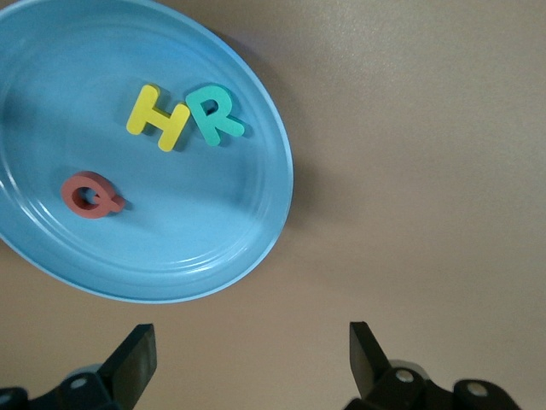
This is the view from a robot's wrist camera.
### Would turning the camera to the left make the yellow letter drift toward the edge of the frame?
no

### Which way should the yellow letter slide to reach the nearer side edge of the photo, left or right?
left

